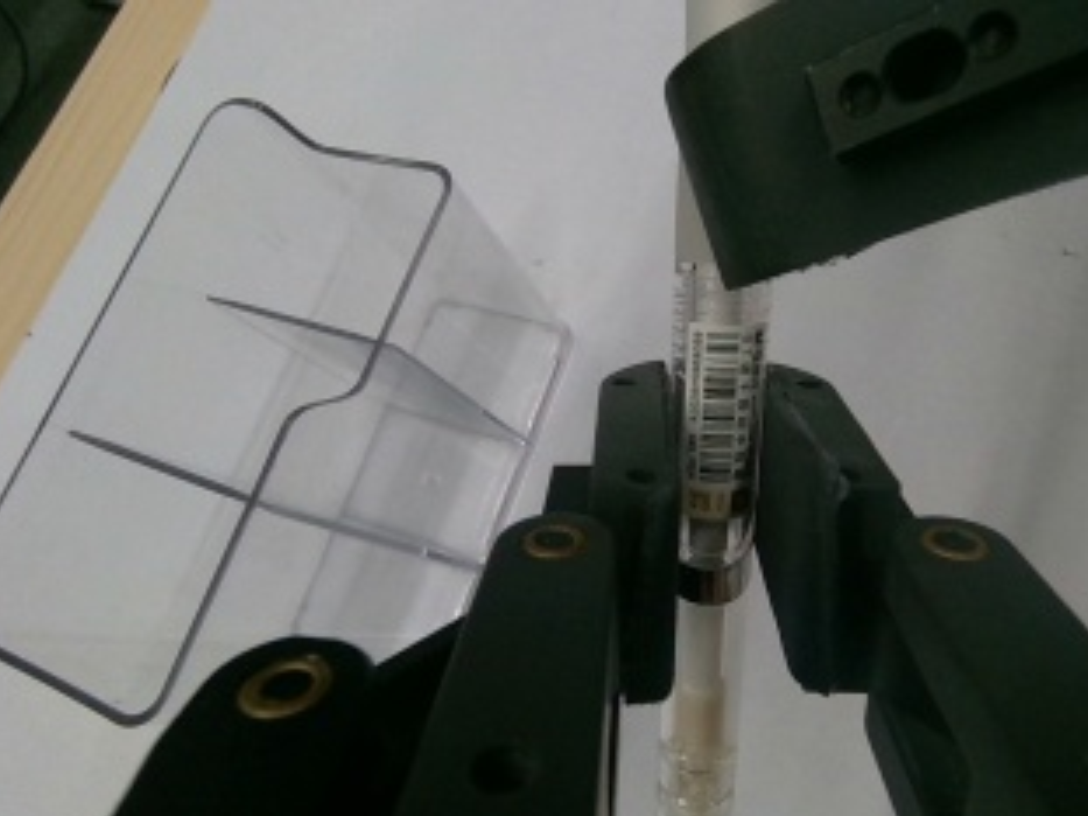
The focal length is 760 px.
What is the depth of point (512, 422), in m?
0.230
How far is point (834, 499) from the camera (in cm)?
8.2
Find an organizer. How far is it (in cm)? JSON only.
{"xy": [285, 436], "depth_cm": 14.6}
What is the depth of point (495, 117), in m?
0.291
